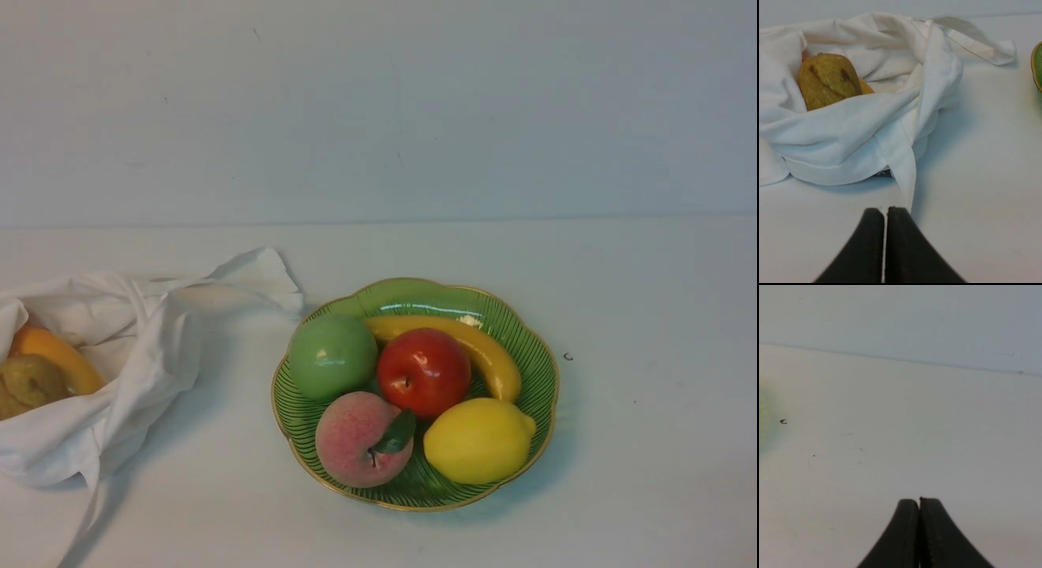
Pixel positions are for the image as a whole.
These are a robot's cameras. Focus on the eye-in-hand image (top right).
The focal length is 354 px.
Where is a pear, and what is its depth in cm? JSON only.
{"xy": [827, 80], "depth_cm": 27.8}
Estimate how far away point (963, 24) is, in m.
0.441
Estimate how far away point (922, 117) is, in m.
0.266
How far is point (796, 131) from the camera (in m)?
0.254
